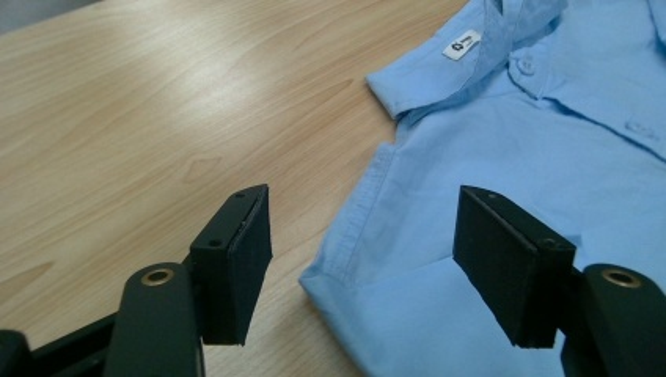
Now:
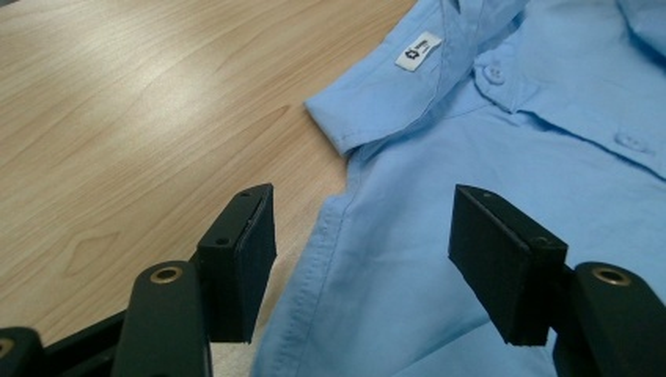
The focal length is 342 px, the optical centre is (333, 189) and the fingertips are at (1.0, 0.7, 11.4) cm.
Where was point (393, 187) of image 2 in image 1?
[433, 141]
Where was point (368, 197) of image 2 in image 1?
[413, 144]
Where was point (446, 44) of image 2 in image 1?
[485, 35]
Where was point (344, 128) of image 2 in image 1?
[397, 97]
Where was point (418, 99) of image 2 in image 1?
[459, 80]
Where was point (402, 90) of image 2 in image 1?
[446, 73]
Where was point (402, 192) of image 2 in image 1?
[440, 146]
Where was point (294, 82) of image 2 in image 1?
[357, 62]
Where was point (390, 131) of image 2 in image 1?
[433, 100]
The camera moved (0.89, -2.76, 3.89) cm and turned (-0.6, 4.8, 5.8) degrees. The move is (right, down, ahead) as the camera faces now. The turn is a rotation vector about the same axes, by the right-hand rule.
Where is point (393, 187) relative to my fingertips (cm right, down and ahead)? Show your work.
Match in image 1: (433, 141)
Lens distortion: small
With the camera's turn undone = (433, 141) rotated by (0.6, -4.8, -5.8) degrees = (397, 130)
Shift in y = 130 - 187 = -57 px
Pixels from centre = 130 - 189 = -59 px
Depth = (focal length * move down - pixels from centre * move ahead) / shift = (342 * (-2.76) - (-59) * 3.89) / (-57) = (-943.92 - (-229.51)) / (-57) = -714.41 / (-57) = 12.5 cm
Right of the camera = (x - centre x) * depth / focal length = (393 - 333) * 12.5 / 342 = 2.2 cm
Down from the camera = (y - centre y) * depth / focal length = (187 - 189) * 12.5 / 342 = -0.1 cm
From the fingertips = (right, down, depth) - fingertips = (2.2, -0.1, 12.5) - (1.0, 0.7, 11.4) = (1.2, -0.8, 1.1) cm
Would closing now pinch that exact spot? maybe
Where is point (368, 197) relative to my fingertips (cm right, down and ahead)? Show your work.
Match in image 1: (413, 144)
Lens distortion: small
With the camera's turn undone = (413, 144) rotated by (0.6, -4.8, -5.8) degrees = (378, 135)
Shift in y = 135 - 197 = -62 px
Pixels from centre = 135 - 189 = -54 px
Depth = (focal length * move down - pixels from centre * move ahead) / shift = (342 * (-2.76) - (-54) * 3.89) / (-62) = (-943.92 - (-210.06)) / (-62) = -733.86 / (-62) = 11.8 cm
Right of the camera = (x - centre x) * depth / focal length = (368 - 333) * 11.8 / 342 = 1.2 cm
Down from the camera = (y - centre y) * depth / focal length = (197 - 189) * 11.8 / 342 = 0.3 cm
From the fingertips = (right, down, depth) - fingertips = (1.2, 0.3, 11.8) - (1.0, 0.7, 11.4) = (0.2, -0.4, 0.4) cm
Would closing now pinch that exact spot? maybe
